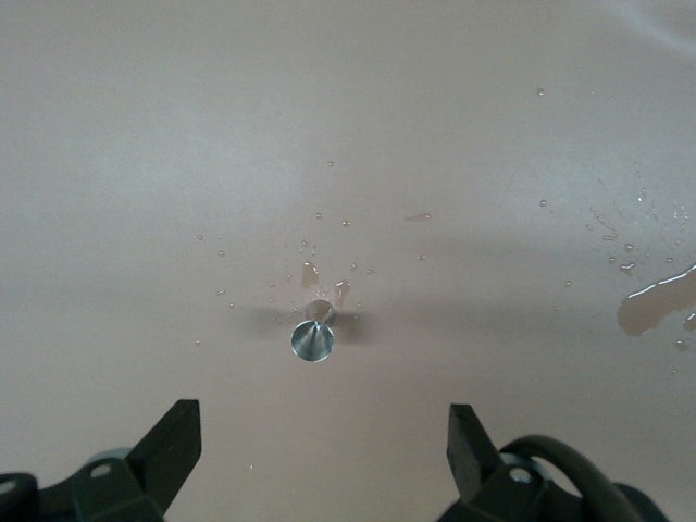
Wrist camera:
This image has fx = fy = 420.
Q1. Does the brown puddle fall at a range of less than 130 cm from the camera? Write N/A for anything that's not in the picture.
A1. yep

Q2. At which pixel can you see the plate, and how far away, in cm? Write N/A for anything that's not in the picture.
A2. N/A

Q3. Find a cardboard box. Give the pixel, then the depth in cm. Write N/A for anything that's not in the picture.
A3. N/A

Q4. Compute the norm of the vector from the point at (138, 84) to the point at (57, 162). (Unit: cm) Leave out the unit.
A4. 15.2

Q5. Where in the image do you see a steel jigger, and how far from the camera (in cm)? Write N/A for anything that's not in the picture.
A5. (312, 332), 47.5 cm

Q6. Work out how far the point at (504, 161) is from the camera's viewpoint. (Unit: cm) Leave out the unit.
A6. 54.9

